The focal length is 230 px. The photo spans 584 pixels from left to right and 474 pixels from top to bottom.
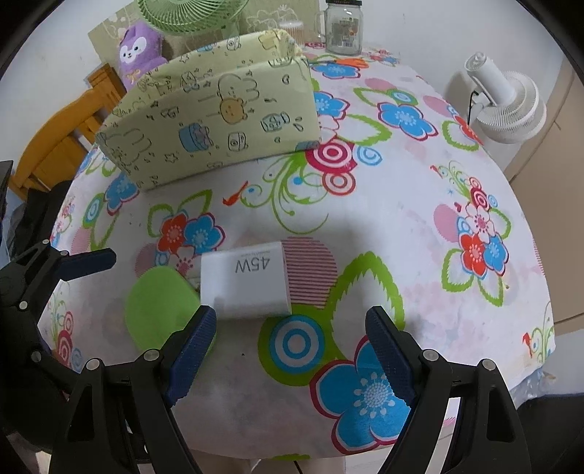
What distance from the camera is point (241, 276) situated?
0.447 feet

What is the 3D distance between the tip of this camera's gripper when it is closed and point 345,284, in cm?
4.6

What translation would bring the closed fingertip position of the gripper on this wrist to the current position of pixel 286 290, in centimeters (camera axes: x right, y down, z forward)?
(-0.3, -1.3, 0.1)

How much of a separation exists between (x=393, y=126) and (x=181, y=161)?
0.236 metres

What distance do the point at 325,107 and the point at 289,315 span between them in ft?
0.804

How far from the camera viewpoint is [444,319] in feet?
0.436

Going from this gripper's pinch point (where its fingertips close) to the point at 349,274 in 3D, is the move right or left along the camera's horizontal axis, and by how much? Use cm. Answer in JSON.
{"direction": "right", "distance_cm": 4.1}

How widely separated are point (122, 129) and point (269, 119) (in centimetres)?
13.1

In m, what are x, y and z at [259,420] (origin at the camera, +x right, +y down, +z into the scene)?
(-0.021, 0.117, 0.121)

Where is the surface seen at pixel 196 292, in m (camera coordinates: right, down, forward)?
(-0.071, 0.033, 0.157)

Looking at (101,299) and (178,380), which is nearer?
(178,380)

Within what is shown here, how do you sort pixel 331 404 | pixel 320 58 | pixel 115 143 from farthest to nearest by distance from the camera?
pixel 320 58 > pixel 115 143 > pixel 331 404

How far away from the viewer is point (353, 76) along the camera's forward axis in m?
0.278

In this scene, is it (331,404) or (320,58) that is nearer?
(331,404)

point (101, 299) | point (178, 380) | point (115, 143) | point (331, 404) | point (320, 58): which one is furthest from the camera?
point (320, 58)

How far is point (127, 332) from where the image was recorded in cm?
15.3

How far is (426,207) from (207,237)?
192 millimetres

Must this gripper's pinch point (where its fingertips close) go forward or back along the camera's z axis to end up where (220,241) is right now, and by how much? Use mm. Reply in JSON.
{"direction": "forward", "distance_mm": 49}

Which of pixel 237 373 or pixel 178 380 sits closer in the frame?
pixel 178 380

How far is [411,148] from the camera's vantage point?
200 mm

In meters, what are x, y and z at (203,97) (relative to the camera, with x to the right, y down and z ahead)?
(-0.065, -0.114, 0.130)

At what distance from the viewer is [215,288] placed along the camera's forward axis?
0.135m

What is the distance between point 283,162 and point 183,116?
0.103m

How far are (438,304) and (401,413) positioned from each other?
8.5 centimetres

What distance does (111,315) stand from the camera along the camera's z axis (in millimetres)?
160

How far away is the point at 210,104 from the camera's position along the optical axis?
13.8 cm

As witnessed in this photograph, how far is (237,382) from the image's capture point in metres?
0.133
